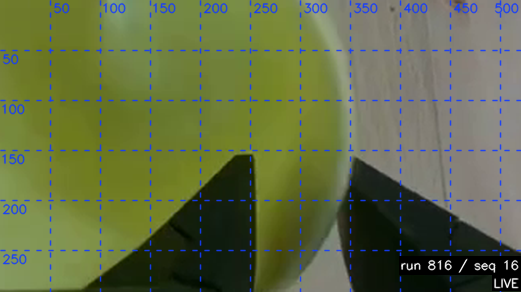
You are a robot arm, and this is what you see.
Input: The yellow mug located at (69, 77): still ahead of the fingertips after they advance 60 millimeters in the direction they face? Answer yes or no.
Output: No
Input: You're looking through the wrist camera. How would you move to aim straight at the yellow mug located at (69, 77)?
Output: 62 millimeters left and 9 millimeters up
